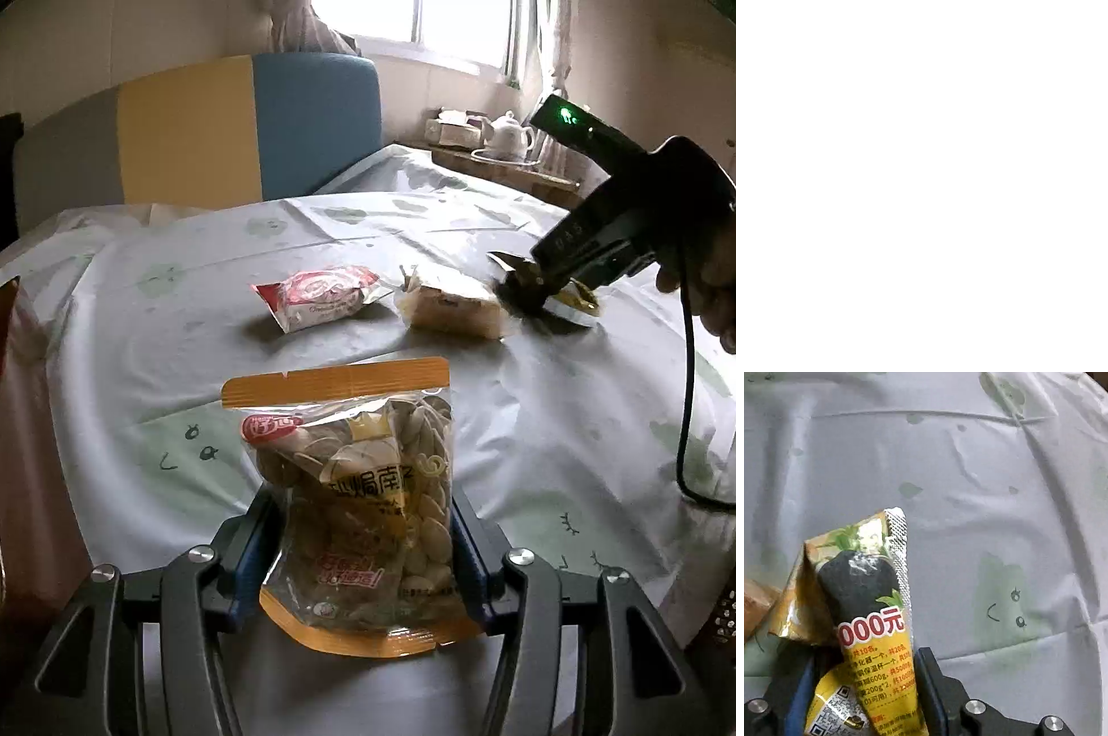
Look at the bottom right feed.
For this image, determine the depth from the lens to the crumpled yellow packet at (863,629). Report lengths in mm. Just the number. 91
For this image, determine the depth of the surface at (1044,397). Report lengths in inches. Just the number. 9.1
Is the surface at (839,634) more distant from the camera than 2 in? Yes
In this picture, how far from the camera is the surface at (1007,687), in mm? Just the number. 125
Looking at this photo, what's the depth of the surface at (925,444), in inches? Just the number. 6.7
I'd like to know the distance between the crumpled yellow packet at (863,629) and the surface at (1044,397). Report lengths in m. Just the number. 0.279
